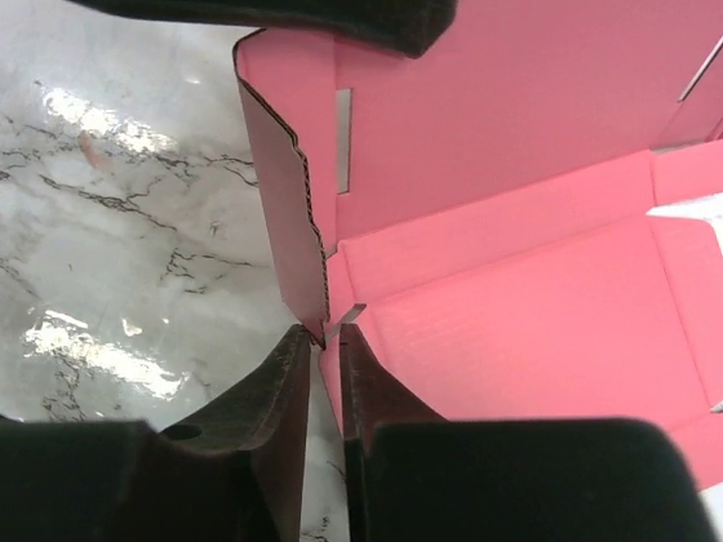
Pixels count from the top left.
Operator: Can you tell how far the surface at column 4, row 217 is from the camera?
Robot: 0.163 m
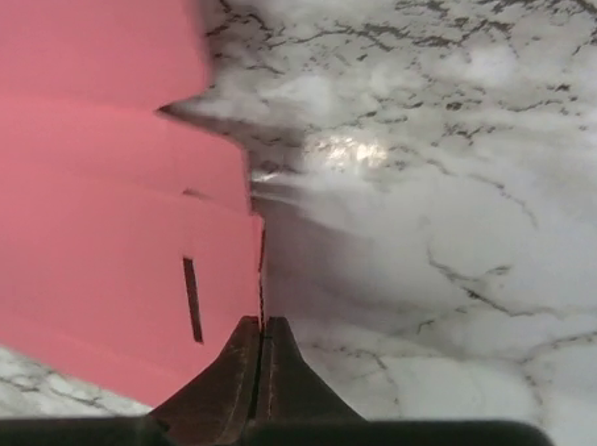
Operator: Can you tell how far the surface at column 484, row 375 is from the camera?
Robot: 0.144 m
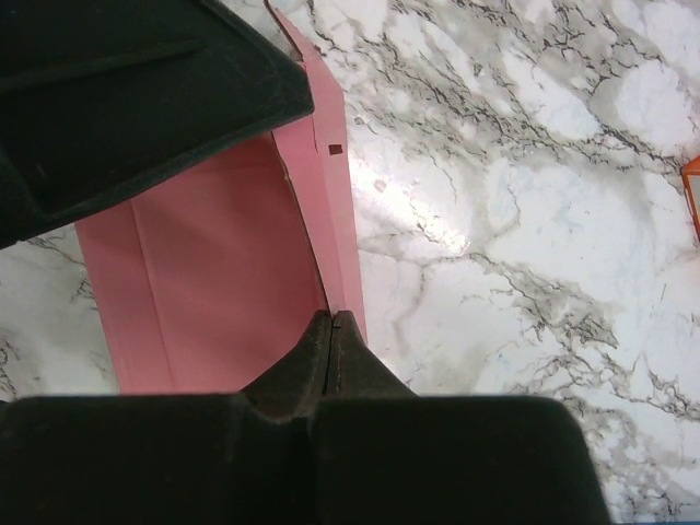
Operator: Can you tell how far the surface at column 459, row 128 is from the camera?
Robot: 0.230 m
